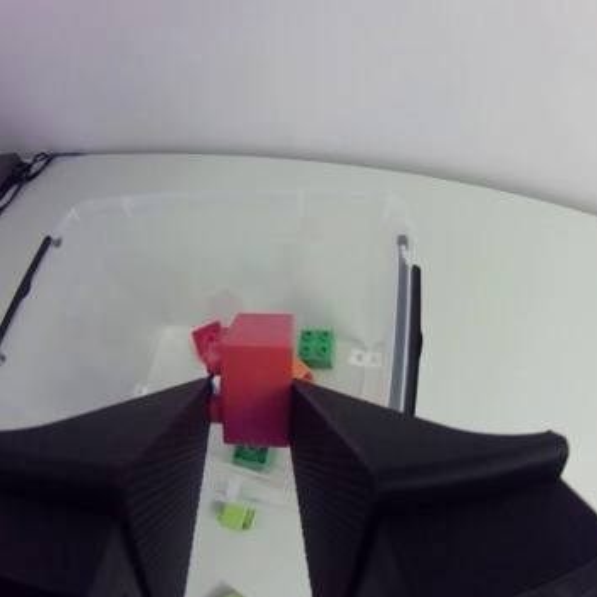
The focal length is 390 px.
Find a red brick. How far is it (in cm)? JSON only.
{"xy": [256, 373], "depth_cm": 10.0}
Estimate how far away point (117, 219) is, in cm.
30.9
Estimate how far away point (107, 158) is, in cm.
69.9
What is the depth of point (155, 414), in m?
0.066
